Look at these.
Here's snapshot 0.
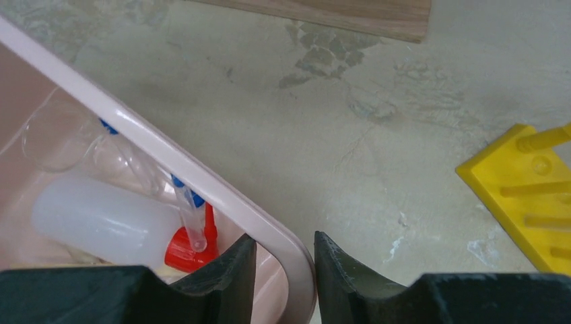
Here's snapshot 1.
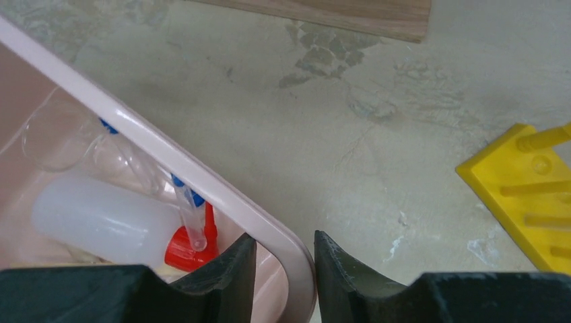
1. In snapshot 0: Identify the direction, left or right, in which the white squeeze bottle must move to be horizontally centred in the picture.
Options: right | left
right
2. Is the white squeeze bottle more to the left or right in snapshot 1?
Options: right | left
left
